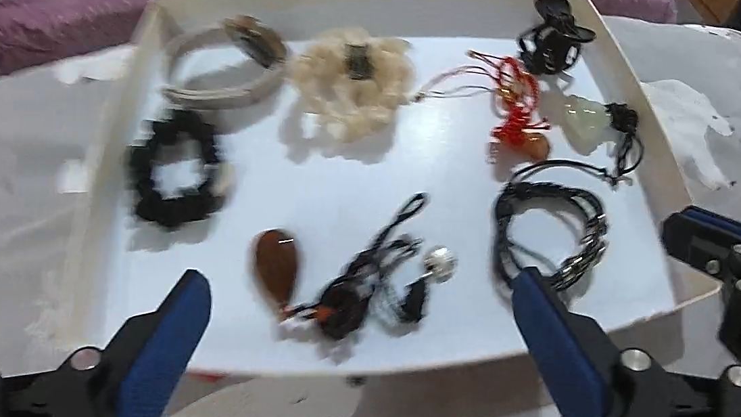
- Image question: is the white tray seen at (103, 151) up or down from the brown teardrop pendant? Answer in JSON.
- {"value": "up"}
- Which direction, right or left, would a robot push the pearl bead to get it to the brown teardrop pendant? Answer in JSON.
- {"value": "left"}
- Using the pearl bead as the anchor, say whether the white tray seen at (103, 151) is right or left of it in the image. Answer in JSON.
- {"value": "left"}
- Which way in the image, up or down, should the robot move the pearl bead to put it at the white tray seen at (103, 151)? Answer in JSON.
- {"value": "up"}
